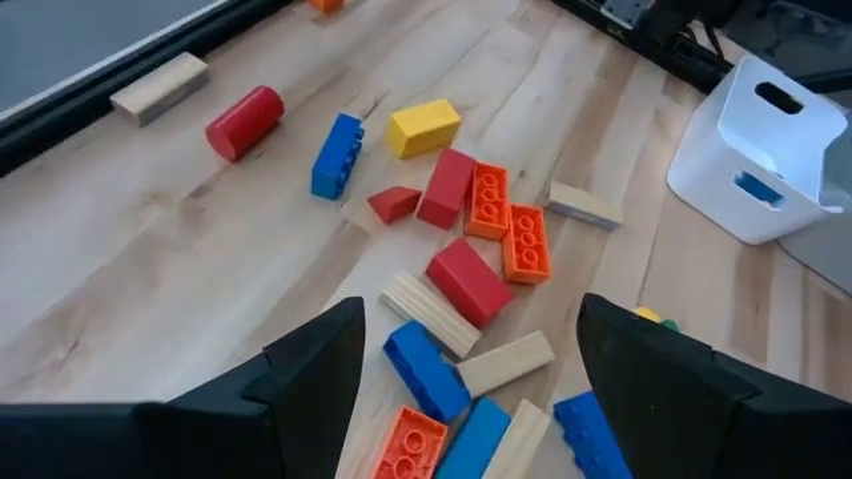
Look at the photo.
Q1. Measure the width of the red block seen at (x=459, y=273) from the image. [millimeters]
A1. About 39 mm

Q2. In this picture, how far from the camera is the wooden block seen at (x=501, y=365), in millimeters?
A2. About 305 mm

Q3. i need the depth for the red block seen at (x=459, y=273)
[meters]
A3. About 0.315 m

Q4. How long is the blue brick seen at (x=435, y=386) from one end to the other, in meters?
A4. About 0.063 m

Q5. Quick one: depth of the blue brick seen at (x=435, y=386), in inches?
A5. About 10.6 in

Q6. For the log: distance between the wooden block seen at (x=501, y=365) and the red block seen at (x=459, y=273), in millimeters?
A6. About 71 mm

